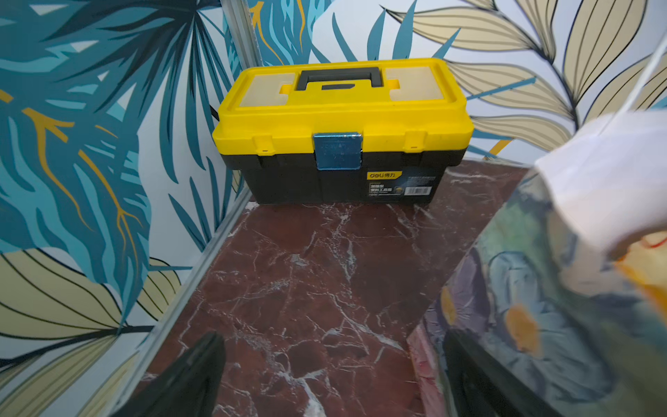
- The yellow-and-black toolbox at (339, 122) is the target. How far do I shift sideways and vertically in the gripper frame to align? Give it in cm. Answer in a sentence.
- The alignment correction needed for the yellow-and-black toolbox at (339, 122) in the gripper frame is 0.8 cm right and 4.2 cm up.
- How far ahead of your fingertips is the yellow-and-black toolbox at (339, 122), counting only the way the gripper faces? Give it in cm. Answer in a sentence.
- The approach-axis offset between the TCP and the yellow-and-black toolbox at (339, 122) is 26.0 cm.
